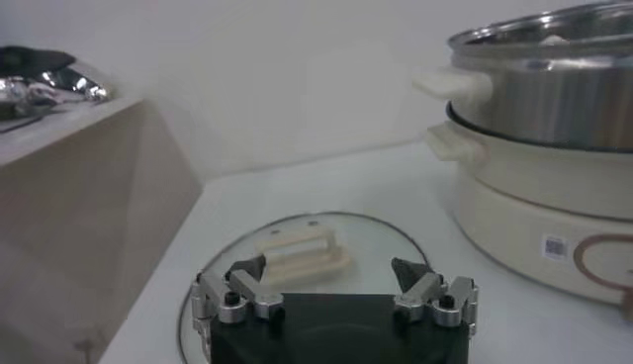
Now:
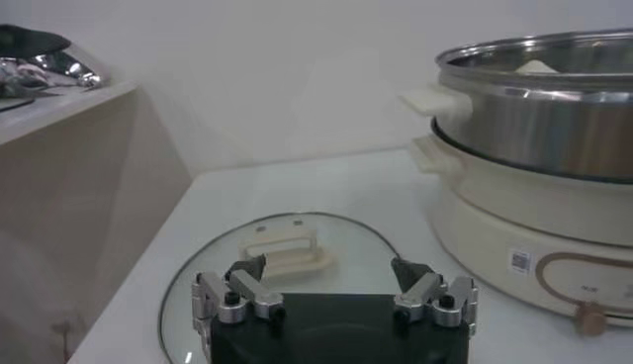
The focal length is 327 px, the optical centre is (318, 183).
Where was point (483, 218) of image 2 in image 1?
[509, 204]
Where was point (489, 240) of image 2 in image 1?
[517, 227]
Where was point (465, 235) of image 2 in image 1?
[491, 224]
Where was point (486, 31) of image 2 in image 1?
[494, 14]
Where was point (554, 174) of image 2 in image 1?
[588, 149]
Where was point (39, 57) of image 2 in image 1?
[46, 75]
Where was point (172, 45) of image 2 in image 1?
[175, 54]
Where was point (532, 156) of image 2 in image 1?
[562, 132]
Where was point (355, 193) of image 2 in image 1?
[370, 189]
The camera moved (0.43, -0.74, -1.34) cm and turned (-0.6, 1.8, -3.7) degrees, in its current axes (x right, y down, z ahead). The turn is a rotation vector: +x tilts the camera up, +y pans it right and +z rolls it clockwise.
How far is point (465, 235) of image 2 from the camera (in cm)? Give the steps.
In image 1: (491, 224)
Lens distortion: small
With the camera's turn undone = (491, 224) rotated by (0.6, -1.8, 3.7) degrees = (475, 230)
Parallax in x = 475 - 465 = 10 px
Pixels from centre = 475 - 318 = 157 px
Depth = (focal length × move right - pixels from centre × move ahead) / parallax = (327 × 0.43 - 157 × (-1.34)) / 10 = (140.61 - (-210.38)) / 10 = 350.99 / 10 = 35.1 cm
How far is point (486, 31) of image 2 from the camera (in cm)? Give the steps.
In image 1: (494, 14)
Lens distortion: small
With the camera's turn undone = (494, 14) rotated by (0.6, -1.8, 3.7) degrees = (492, 24)
Parallax in y = 24 - 31 = -7 px, too small to triangulate
Depth by eye ≈ 58.7 cm
